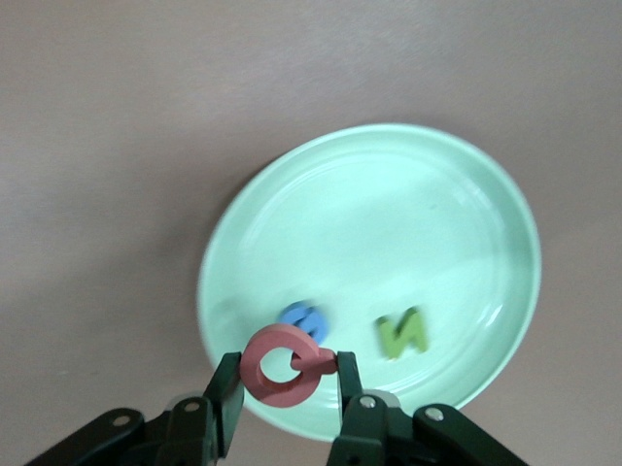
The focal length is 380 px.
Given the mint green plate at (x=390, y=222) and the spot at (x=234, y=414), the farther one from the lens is the mint green plate at (x=390, y=222).
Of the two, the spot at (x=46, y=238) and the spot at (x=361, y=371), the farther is the spot at (x=361, y=371).
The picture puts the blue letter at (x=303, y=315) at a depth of 230 millimetres.
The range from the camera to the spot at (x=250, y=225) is 211 millimetres.
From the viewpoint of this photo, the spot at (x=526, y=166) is 230 millimetres away.
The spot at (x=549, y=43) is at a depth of 210 millimetres.
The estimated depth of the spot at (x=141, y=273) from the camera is 221 millimetres.
